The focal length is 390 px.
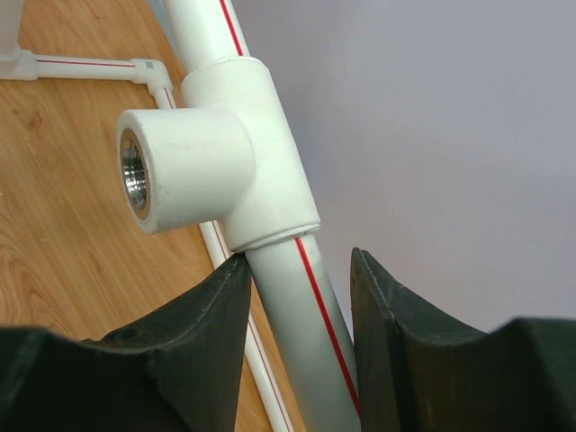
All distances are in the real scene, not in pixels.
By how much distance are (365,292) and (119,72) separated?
21.15 inches

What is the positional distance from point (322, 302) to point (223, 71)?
0.082m

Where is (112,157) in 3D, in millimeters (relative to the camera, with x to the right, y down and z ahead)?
(-227, -75, 504)

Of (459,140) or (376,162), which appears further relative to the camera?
(376,162)

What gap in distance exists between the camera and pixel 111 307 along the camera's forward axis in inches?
17.65

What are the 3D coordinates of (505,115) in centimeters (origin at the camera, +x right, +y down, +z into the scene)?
(22.5, -10.4, 39.1)

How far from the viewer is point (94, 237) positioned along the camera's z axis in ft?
1.513

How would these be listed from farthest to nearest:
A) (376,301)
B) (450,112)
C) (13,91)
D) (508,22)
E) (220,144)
(13,91), (450,112), (508,22), (220,144), (376,301)

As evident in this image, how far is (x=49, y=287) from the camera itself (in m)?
0.418

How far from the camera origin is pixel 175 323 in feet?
0.261

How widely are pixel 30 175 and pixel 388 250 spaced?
456 millimetres

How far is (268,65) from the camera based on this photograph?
55.8 cm

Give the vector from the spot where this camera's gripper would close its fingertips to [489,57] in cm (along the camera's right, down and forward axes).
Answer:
(20.6, -17.8, 23.2)

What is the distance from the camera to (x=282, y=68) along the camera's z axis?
547 mm

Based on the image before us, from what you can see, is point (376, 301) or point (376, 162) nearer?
point (376, 301)

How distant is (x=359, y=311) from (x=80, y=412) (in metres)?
0.070

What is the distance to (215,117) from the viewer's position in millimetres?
120

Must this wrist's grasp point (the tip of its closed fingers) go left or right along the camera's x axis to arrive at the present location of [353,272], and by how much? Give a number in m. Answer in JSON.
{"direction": "right", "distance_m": 0.022}

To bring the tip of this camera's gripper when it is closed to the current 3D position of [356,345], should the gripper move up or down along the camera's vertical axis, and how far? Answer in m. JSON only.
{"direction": "down", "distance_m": 0.018}

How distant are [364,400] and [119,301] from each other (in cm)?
42.6

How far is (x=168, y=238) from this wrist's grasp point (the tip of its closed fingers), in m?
0.400

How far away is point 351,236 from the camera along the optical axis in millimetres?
576

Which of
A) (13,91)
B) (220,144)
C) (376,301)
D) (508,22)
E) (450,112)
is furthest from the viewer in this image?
(13,91)

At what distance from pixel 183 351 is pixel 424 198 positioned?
46.1 cm

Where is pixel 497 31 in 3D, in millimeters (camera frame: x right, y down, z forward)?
(206, -181, 370)

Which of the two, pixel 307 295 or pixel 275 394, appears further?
pixel 275 394

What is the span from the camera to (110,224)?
477mm
